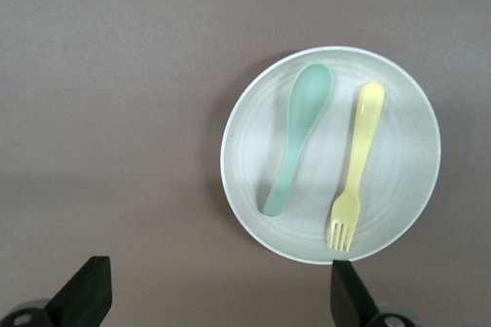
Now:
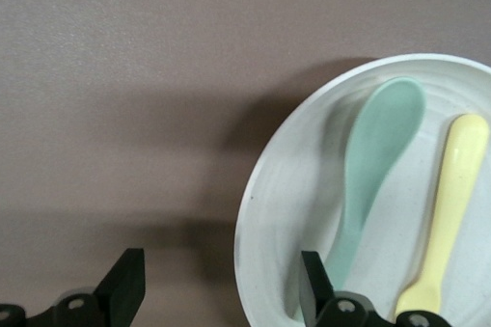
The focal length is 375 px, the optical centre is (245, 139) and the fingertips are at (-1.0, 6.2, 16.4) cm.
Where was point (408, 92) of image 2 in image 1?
[321, 70]
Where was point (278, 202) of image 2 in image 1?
[249, 139]
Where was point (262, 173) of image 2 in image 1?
[236, 121]
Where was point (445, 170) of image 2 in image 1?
[356, 118]
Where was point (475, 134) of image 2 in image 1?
[375, 95]
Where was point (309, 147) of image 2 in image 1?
[266, 106]
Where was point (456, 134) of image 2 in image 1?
[363, 96]
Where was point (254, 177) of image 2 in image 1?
[229, 123]
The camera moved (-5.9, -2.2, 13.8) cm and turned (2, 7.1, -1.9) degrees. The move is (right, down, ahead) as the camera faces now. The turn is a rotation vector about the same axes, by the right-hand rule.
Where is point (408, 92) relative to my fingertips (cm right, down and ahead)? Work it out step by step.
In image 1: (321, 70)
Lens distortion: small
Without the rotation = (321, 70) rotated by (-2, -7.1, 1.9) degrees = (275, 86)
Shift in x = 275 − 408 = -133 px
Pixels from centre = 275 − 245 = 30 px
Depth = (focal length × move right − pixels from centre × move ahead) ÷ shift = (375 × (-5.9) − 30 × 13.8) ÷ (-133) = (-2212.5 − 414) ÷ (-133) = -2626.5 ÷ (-133) = 19.7 cm
Right of the camera = (x − centre x) × depth ÷ focal length = (408 − 245) × 19.7 ÷ 375 = 8.6 cm
Down from the camera = (y − centre y) × depth ÷ focal length = (92 − 139) × 19.7 ÷ 375 = -2.5 cm
Offset = (right, down, depth) − fingertips = (8.6, -2.5, 19.7) − (-1.0, 6.2, 16.4) = (9.6, -8.7, 3.3) cm
Between the fingers? no
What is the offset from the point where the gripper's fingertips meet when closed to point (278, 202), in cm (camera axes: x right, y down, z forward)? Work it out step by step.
In image 1: (249, 139)
Lens distortion: small
Without the rotation = (249, 139) rotated by (-2, -7.1, 1.9) degrees = (202, 152)
Shift in x = 202 − 278 = -76 px
Pixels from centre = 202 − 245 = -43 px
Depth = (focal length × move right − pixels from centre × move ahead) ÷ shift = (375 × (-5.9) − (-43) × 13.8) ÷ (-76) = (-2212.5 − (-593.4)) ÷ (-76) = -1619.1 ÷ (-76) = 21.3 cm
Right of the camera = (x − centre x) × depth ÷ focal length = (278 − 245) × 21.3 ÷ 375 = 1.9 cm
Down from the camera = (y − centre y) × depth ÷ focal length = (202 − 139) × 21.3 ÷ 375 = 3.6 cm
Offset = (right, down, depth) − fingertips = (1.9, 3.6, 21.3) − (-1.0, 6.2, 16.4) = (2.9, -2.6, 4.9) cm
Between the fingers? no
